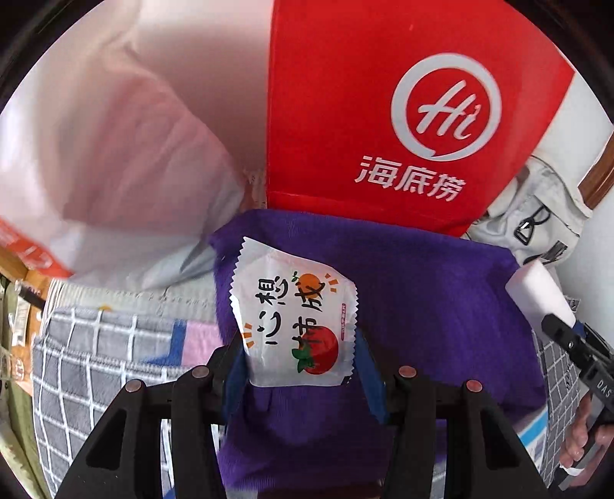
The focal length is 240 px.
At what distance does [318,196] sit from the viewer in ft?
0.611

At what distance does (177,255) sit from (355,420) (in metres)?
0.182

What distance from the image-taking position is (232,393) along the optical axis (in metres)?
0.072

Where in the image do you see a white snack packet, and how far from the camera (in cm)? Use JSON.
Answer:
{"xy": [294, 311], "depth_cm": 10.1}

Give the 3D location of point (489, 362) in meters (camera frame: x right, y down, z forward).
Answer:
(0.206, 0.106, 0.185)

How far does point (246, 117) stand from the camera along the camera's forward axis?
19.6 cm

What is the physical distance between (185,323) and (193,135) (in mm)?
142

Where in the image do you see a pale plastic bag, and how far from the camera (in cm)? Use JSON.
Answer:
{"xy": [115, 154], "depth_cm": 7.0}

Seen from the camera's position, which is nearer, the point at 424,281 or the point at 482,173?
the point at 482,173

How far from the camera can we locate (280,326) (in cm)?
9.7

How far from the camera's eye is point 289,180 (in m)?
0.172

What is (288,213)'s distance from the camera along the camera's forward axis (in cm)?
19.4

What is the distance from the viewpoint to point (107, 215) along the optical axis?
0.261ft

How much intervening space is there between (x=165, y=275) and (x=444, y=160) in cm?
22.7

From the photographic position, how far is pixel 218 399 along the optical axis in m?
0.064

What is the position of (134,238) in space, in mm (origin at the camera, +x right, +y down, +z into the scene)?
(-95, -16, 108)

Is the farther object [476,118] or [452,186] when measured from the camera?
[452,186]

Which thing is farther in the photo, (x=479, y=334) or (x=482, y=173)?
(x=479, y=334)

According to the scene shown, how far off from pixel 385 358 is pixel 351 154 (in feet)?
0.424
